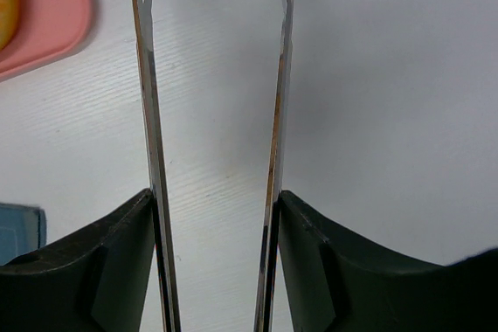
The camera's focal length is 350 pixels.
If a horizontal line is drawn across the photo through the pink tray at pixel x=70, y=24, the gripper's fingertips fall below it.
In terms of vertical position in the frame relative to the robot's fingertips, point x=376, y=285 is further down.
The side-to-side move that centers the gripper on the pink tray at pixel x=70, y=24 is 10.5 cm left.
